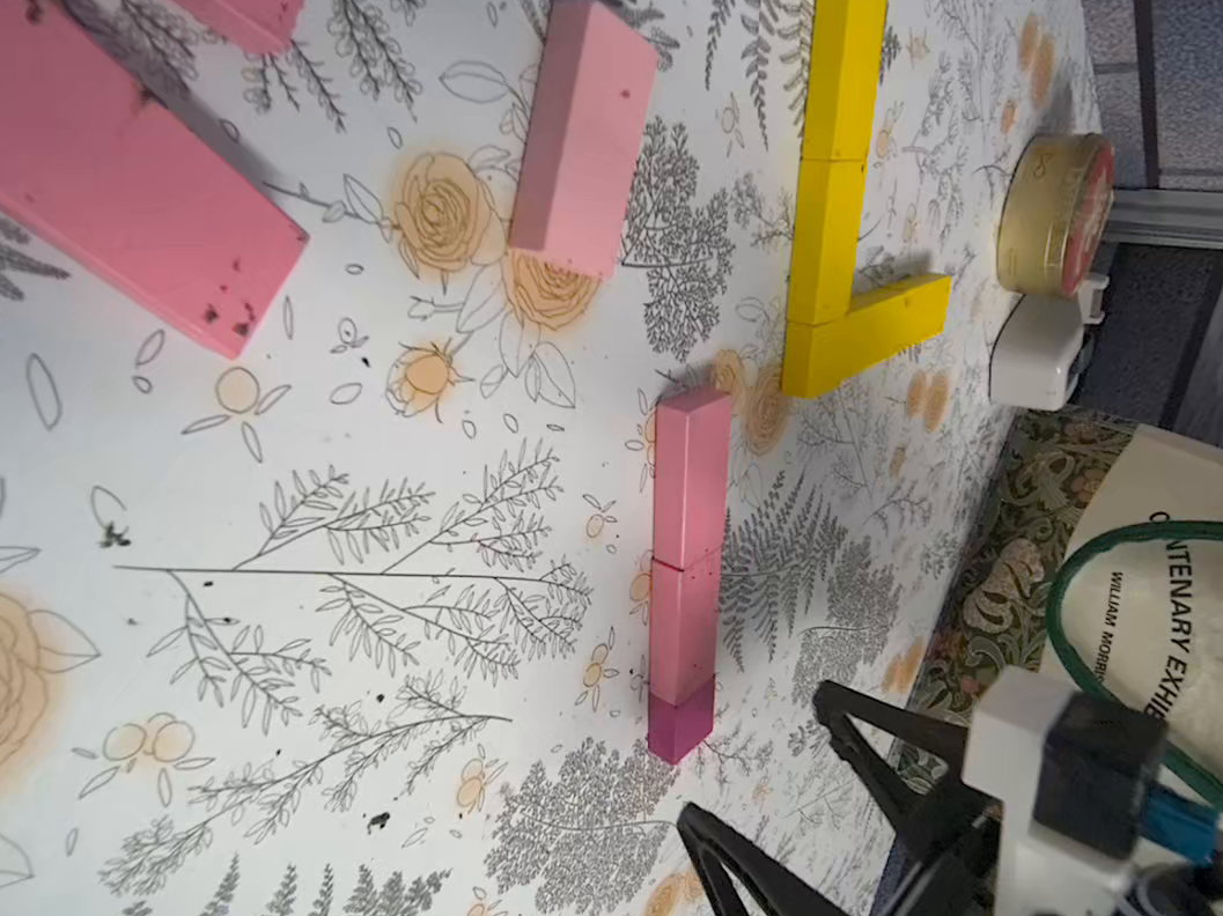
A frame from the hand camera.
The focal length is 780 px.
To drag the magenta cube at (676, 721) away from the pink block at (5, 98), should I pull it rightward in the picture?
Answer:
yes
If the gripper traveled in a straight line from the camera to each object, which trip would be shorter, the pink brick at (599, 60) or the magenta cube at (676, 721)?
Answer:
the pink brick
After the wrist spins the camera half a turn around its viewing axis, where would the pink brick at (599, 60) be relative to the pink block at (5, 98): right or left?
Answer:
left
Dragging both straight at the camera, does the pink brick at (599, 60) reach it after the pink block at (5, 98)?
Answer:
yes
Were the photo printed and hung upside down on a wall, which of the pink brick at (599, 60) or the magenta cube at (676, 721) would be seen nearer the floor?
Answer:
the pink brick
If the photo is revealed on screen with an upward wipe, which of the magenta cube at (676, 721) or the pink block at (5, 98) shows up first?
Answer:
the magenta cube
